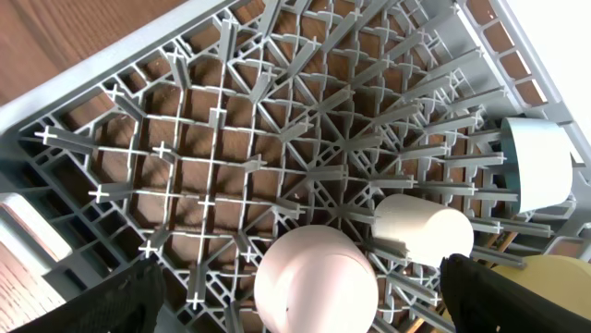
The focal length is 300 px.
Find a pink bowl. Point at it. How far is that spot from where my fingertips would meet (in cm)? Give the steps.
Where the fingertips would meet: at (294, 273), depth ≈ 9.5 cm
Pink bowl: at (314, 283), depth ≈ 25.5 cm
Ahead = object depth - fingertip depth = 25.5 - 9.5 = 16.0 cm
Right of the fingertips ≈ 1.5 cm
Down from the fingertips ≈ 6.5 cm
Distance = √(ahead² + right² + down²) = √(16.0² + 1.5² + 6.5²) = 17.3 cm
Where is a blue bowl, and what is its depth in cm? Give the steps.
Pixel: (541, 166)
Opposite edges: (533, 119), (541, 207)
Size in pixels = √((541 - 533)² + (207 - 119)²) = 88 px
Real size ≈ 10.0 cm
Distance = focal length × real size / size in pixels = 300 × 10.0 / 88 = 34.1 cm
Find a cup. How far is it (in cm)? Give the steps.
Pixel: (420, 229)
Opposite edges: (414, 263), (430, 202)
Size in pixels = √((430 - 414)² + (263 - 202)²) = 63 px
Real size ≈ 6.2 cm
Distance = focal length × real size / size in pixels = 300 × 6.2 / 63 = 29.5 cm
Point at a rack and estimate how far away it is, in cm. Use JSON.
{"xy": [185, 166], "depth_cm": 31.5}
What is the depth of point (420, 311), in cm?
36.0
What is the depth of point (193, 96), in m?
0.322
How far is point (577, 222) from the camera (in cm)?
36.5
